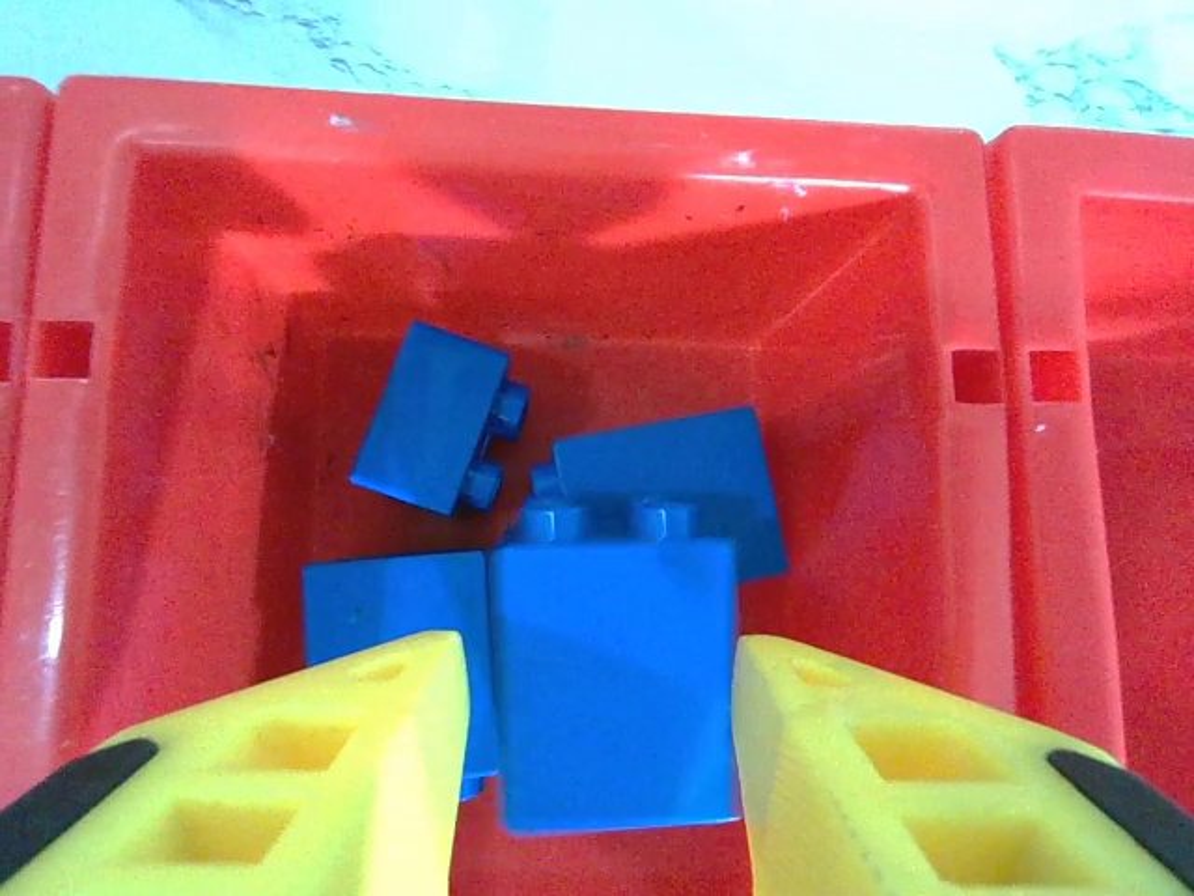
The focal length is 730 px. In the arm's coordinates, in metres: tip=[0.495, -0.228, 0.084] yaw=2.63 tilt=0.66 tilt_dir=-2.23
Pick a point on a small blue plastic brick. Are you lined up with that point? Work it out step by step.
Small blue plastic brick: pixel (706, 462)
Where the gripper would land if it went straight down: (595, 663)
Error right in the picture ≈ 0.023 m
Error up in the picture ≈ 0.032 m
Picture right, in the arm's axes = (cos(yaw), sin(yaw)) = (cos(2.63), sin(2.63)) = (-0.872, 0.490)
Picture up, in the arm's axes = (-sin(yaw), cos(yaw)) = (-0.490, -0.872)
Move = error right × picture right + error up × picture up = 0.023 × (-0.872, 0.490) + 0.032 × (-0.490, -0.872) = (-0.036, -0.017) m
Goal = tip + move = (0.495, -0.228) + (-0.036, -0.017) = (0.459, -0.245) m
Distance to move = √((-0.036)² + (-0.017)²) = 0.040 m
Lined up (within 0.02 m)? 0.040 ≥ 0.02, so no
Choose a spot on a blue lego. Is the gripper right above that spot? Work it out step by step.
Blue lego: pixel (450, 400)
Where the gripper would land if it went straight down: (595, 663)
Error right in the picture ≈ -0.023 m
Error up in the picture ≈ 0.042 m
Picture right, in the arm's axes = (cos(yaw), sin(yaw)) = (cos(2.63), sin(2.63)) = (-0.872, 0.490)
Picture up, in the arm's axes = (-sin(yaw), cos(yaw)) = (-0.490, -0.872)
Move = error right × picture right + error up × picture up = -0.023 × (-0.872, 0.490) + 0.042 × (-0.490, -0.872) = (-0.001, -0.048) m
Goal = tip + move = (0.495, -0.228) + (-0.001, -0.048) = (0.494, -0.276) m
Distance to move = √((-0.001)² + (-0.048)²) = 0.048 m
Lined up (within 0.02 m)? 0.048 ≥ 0.02, so no
